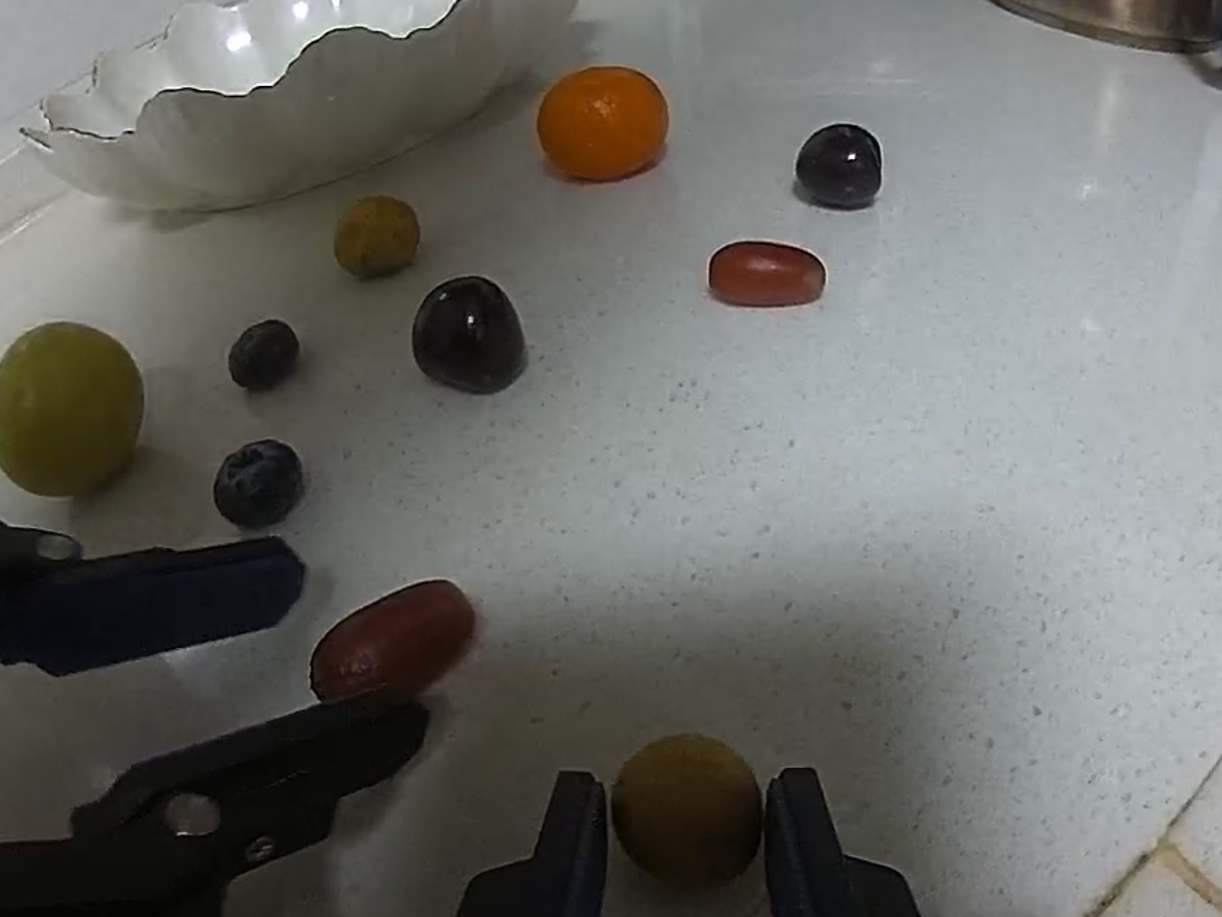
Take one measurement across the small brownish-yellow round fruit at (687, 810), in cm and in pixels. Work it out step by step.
True size ≈ 2.3 cm
Edge pixels: (667, 737), (710, 889)
Size in the image = √((710 - 667)² + (889 - 737)²) = 158 px
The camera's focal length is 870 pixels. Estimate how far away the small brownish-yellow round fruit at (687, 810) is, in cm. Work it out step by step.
Depth = focal length × true size / size in the image = 870 × 2.3 / 158 = 12.7 cm
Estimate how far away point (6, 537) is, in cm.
11.2
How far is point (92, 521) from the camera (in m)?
0.20
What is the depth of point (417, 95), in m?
0.28
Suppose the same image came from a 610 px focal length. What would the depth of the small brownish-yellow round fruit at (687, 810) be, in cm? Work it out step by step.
Depth = focal length × true size / size in the image = 610 × 2.3 / 158 = 8.9 cm
